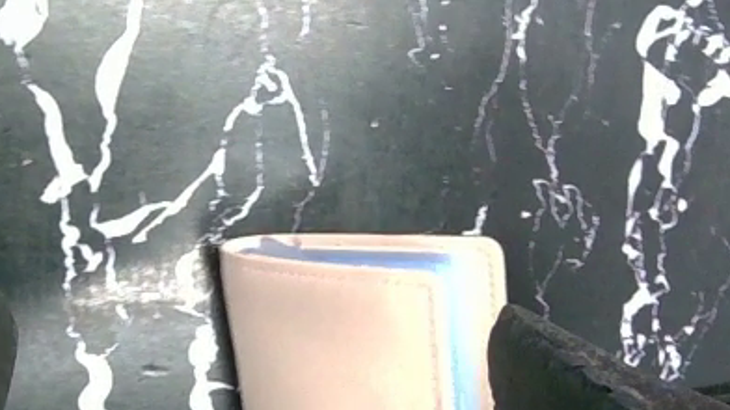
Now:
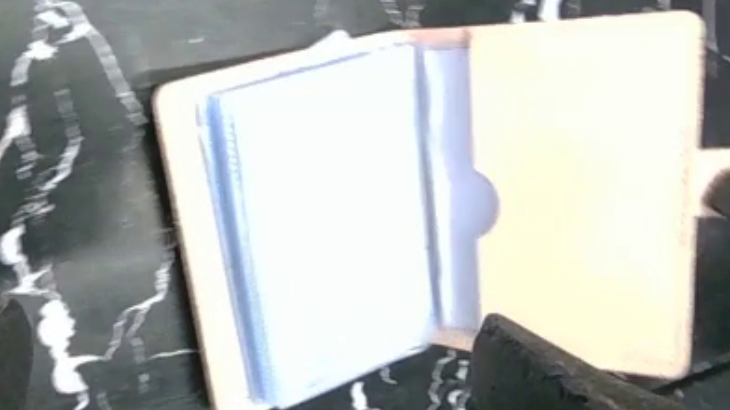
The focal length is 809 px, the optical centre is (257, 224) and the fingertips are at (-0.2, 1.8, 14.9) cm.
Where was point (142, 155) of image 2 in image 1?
[310, 212]
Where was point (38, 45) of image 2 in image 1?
[250, 101]
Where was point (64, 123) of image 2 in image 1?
[255, 171]
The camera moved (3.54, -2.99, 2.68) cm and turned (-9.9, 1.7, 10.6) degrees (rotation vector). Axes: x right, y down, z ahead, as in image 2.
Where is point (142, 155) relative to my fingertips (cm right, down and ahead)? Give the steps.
In image 1: (310, 212)
Lens distortion: small
Corrected for the turn = (310, 212) rotated by (9.9, -1.7, -10.6) degrees = (271, 64)
Disparity in x = 271 - 142 = 129 px
Pixels from centre = 271 - 257 = 14 px
Depth = (focal length · move right - pixels from centre · move ahead) / disparity = (809 · 3.54 - 14 · 2.68) / 129 = (2863.86 - 37.52) / 129 = 2826.34 / 129 = 21.9 cm
Right of the camera = (x - centre x) · depth / focal length = (142 - 257) · 21.9 / 809 = -3.1 cm
Down from the camera = (y - centre y) · depth / focal length = (155 - 224) · 21.9 / 809 = -1.9 cm
From the fingertips = (right, down, depth) - fingertips = (-3.1, -1.9, 21.9) - (-0.2, 1.8, 14.9) = (-2.9, -3.7, 7.0) cm
Would closing now pinch that exact spot? no
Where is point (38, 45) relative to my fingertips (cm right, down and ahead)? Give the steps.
In image 1: (250, 101)
Lens distortion: small
Corrected for the turn = (250, 101) rotated by (9.9, -1.7, -10.6) degrees = (188, -41)
Disparity in x = 188 - 38 = 150 px
Pixels from centre = 188 - 257 = -69 px
Depth = (focal length · move right - pixels from centre · move ahead) / disparity = (809 · 3.54 - (-69) · 2.68) / 150 = (2863.86 - (-184.92)) / 150 = 3048.78 / 150 = 20.3 cm
Right of the camera = (x - centre x) · depth / focal length = (38 - 257) · 20.3 / 809 = -5.5 cm
Down from the camera = (y - centre y) · depth / focal length = (45 - 224) · 20.3 / 809 = -4.5 cm
From the fingertips = (right, down, depth) - fingertips = (-5.5, -4.5, 20.3) - (-0.2, 1.8, 14.9) = (-5.3, -6.3, 5.4) cm
Would closing now pinch that exact spot? no
